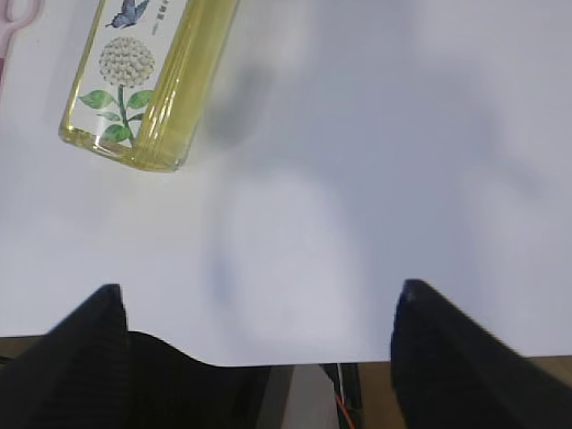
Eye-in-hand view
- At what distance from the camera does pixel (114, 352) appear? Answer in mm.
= 108
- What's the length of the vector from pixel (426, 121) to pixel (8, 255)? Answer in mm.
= 272
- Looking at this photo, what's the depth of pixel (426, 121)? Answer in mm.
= 308
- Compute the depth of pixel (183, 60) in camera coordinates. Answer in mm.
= 269
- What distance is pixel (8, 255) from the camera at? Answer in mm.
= 343
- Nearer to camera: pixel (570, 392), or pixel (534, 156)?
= pixel (570, 392)
